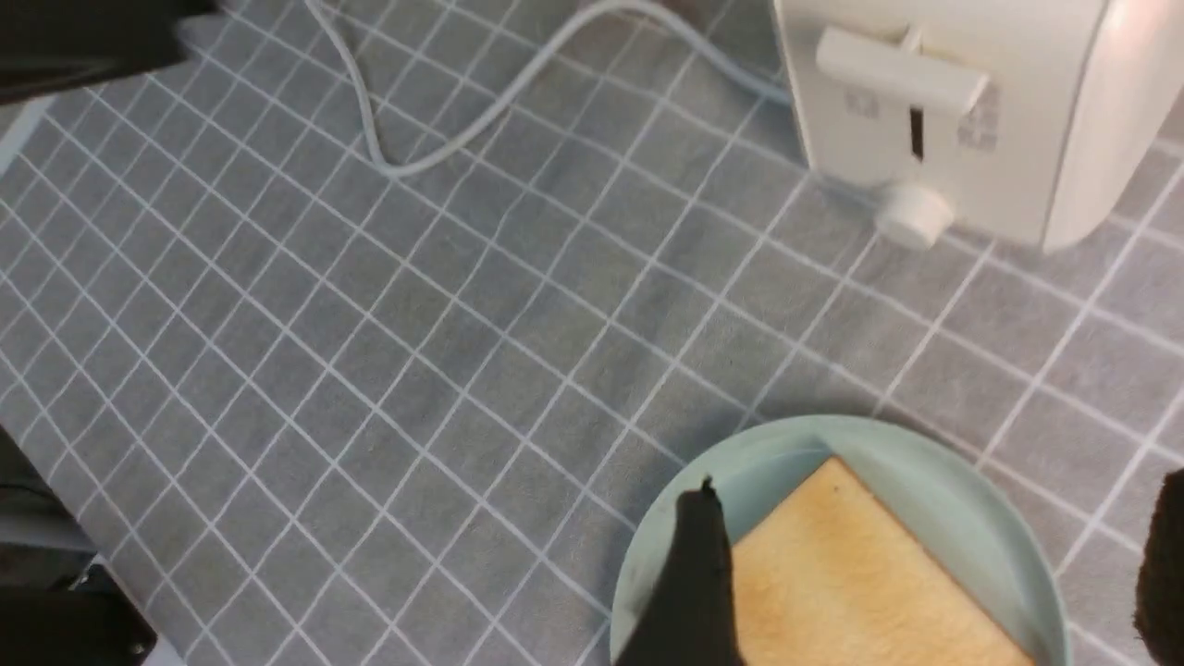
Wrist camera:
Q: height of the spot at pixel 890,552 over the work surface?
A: 0.032m.
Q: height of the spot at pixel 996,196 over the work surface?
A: 0.070m.
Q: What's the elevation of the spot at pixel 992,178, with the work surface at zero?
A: 0.082m.
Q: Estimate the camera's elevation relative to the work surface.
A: 0.398m.
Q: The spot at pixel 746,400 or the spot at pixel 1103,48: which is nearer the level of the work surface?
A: The spot at pixel 746,400.
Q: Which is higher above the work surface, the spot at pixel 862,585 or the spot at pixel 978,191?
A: The spot at pixel 978,191.
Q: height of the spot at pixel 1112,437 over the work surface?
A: 0.000m.
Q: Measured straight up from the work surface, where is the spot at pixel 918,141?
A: 0.094m.
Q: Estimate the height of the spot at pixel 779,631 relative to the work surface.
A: 0.035m.
